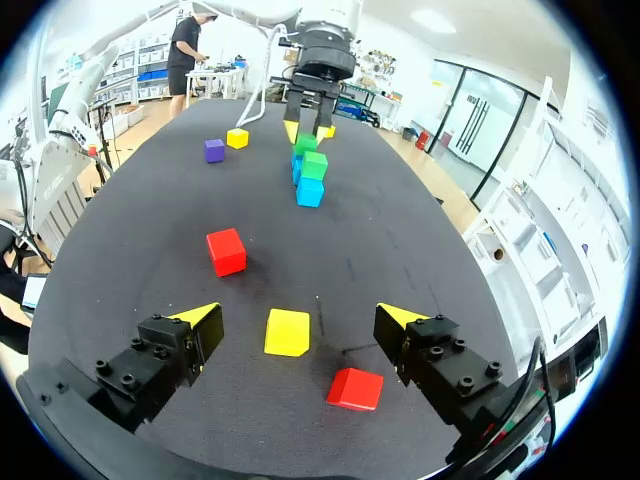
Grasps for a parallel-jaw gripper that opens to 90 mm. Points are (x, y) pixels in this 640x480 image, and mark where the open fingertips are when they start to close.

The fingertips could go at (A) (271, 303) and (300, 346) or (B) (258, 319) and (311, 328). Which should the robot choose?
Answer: B

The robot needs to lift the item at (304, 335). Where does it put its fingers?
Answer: [[252, 333], [315, 340]]

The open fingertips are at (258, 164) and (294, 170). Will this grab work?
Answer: No

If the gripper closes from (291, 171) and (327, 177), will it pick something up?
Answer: Yes

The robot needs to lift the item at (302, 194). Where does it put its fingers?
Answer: [[291, 176], [328, 182]]

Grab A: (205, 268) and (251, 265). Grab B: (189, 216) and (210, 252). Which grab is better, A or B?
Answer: A

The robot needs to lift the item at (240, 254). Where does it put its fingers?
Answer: [[201, 265], [251, 251]]

